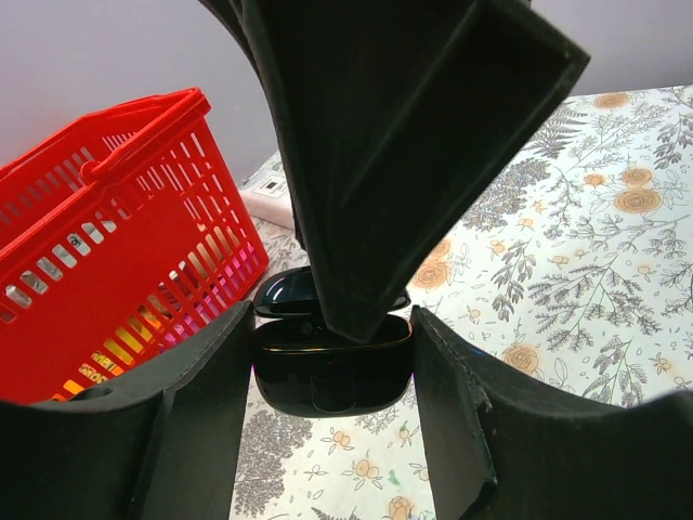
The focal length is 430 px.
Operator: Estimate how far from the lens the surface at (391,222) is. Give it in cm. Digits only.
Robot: 10
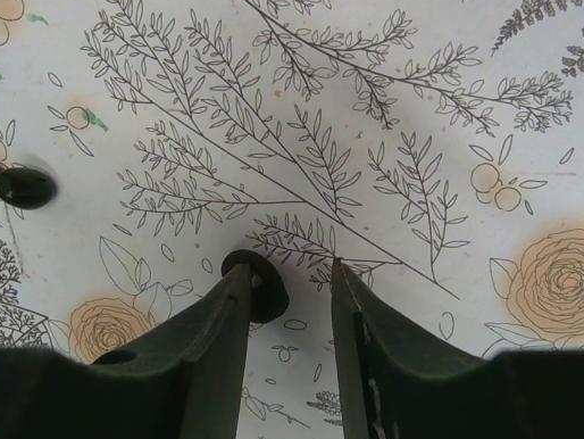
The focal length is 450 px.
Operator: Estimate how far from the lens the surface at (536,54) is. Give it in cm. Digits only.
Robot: 13
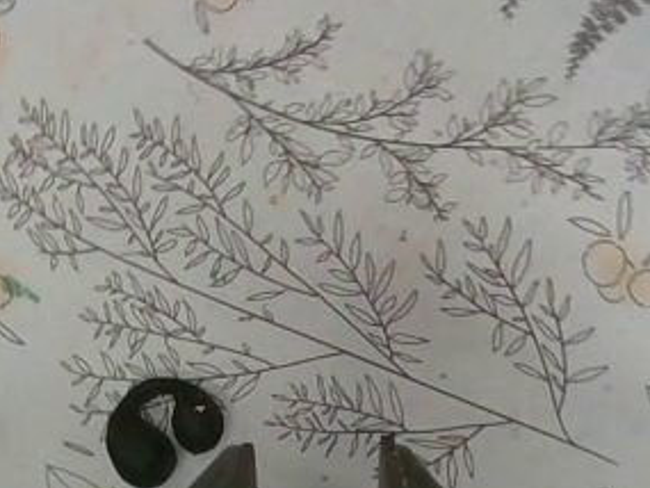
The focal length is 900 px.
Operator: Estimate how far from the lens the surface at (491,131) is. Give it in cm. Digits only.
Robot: 19
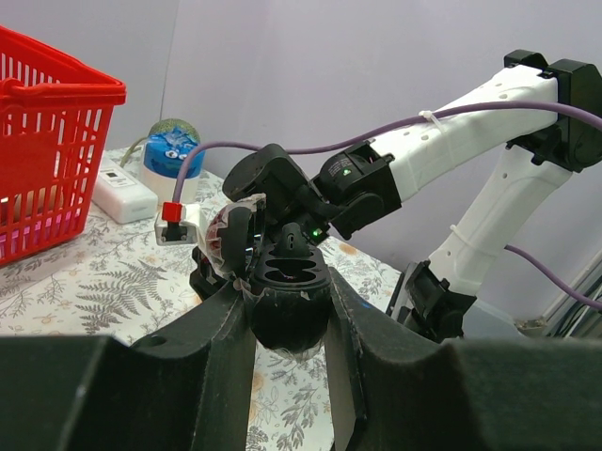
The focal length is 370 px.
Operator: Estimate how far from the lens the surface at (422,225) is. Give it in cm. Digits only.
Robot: 80
